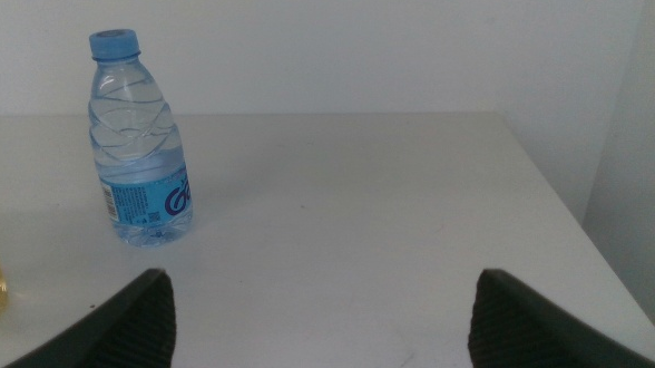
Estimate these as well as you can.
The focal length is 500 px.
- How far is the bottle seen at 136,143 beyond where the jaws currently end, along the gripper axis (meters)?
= 0.246
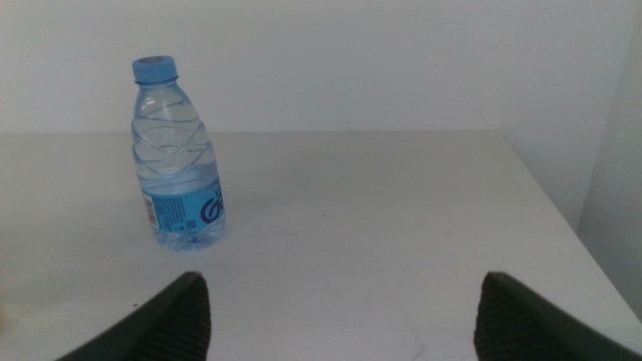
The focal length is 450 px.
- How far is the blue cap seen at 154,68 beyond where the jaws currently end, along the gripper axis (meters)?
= 0.244
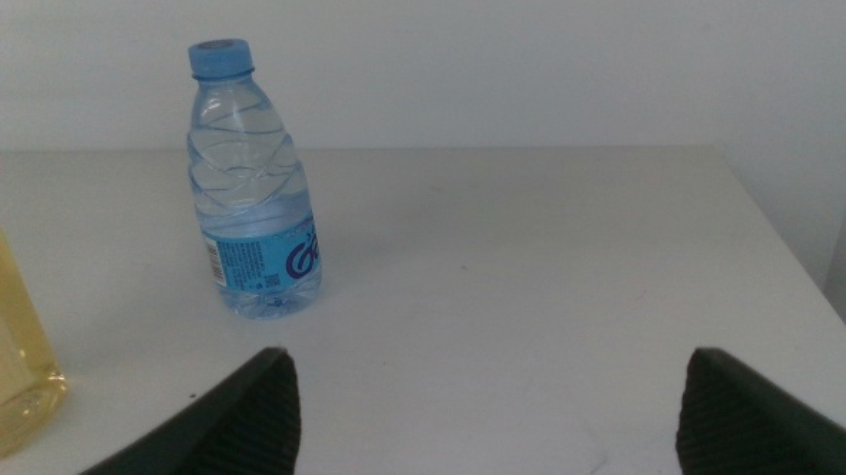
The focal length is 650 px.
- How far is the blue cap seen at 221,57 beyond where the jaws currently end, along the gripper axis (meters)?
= 0.244
